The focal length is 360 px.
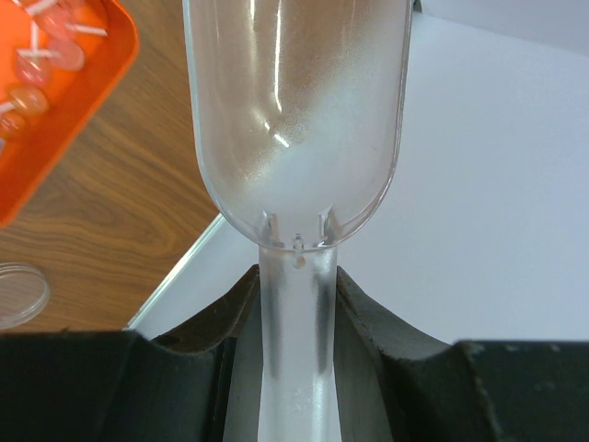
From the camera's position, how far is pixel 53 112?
0.907 ft

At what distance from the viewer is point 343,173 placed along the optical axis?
0.10 meters

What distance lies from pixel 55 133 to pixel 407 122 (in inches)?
16.27

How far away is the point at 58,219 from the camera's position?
1.097 ft

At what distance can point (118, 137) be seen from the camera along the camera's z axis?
0.33 meters

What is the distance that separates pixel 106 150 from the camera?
13.01 inches

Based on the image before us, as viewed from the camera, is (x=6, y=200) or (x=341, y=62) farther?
(x=6, y=200)

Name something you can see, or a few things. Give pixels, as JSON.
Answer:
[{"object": "empty clear scoop", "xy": [294, 110]}]

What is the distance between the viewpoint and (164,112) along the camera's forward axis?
35.0 centimetres

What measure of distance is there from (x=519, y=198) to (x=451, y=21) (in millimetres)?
308

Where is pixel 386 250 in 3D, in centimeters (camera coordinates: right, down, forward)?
(10.4, 2.8, 44.4)

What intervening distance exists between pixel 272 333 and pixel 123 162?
300mm

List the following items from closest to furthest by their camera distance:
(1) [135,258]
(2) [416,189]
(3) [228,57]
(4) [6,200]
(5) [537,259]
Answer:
(3) [228,57], (4) [6,200], (5) [537,259], (1) [135,258], (2) [416,189]

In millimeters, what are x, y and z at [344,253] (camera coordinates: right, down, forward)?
(54, 34, 461)

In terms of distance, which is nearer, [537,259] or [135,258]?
[537,259]

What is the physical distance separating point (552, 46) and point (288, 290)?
54.6cm

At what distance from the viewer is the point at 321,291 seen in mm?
115

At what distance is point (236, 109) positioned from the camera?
0.10 meters
